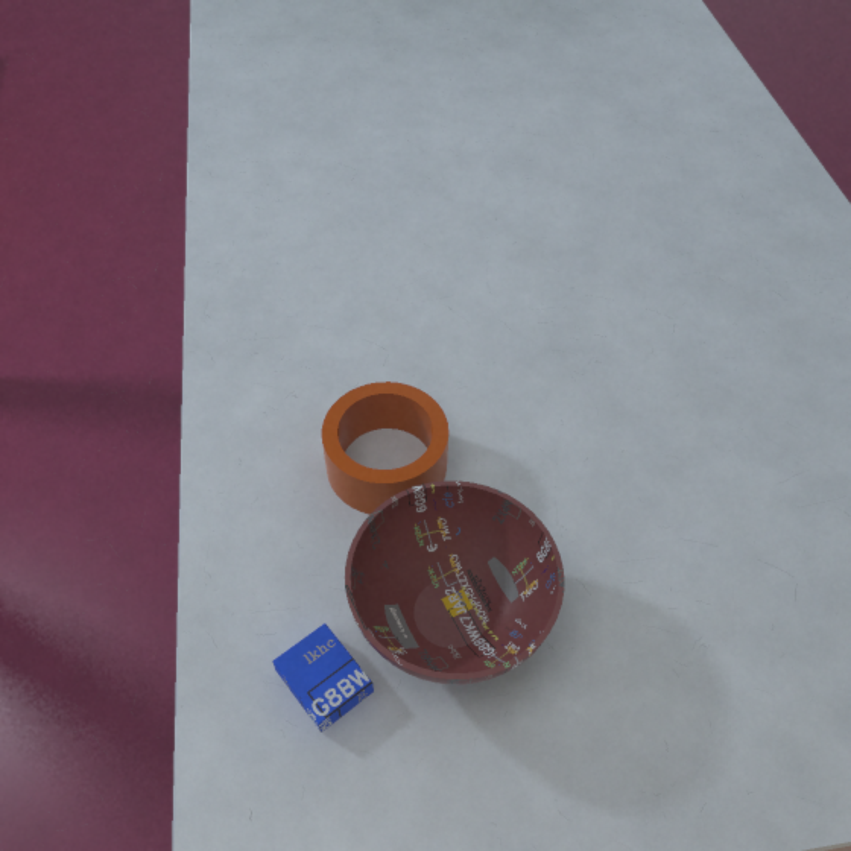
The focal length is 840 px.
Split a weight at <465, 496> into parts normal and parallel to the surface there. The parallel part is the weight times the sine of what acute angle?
around 78 degrees

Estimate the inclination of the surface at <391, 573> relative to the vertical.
around 43 degrees

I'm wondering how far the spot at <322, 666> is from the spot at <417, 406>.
around 22 cm

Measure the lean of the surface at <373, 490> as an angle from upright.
around 1 degree

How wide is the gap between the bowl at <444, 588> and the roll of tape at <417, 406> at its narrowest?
around 2 cm

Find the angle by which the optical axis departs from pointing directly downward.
around 37 degrees

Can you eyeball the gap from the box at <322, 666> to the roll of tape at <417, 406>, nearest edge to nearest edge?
around 10 cm

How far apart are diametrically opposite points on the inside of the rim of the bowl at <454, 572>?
around 14 cm

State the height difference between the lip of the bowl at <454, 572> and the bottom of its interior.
around 6 cm

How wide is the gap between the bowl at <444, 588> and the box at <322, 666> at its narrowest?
around 2 cm

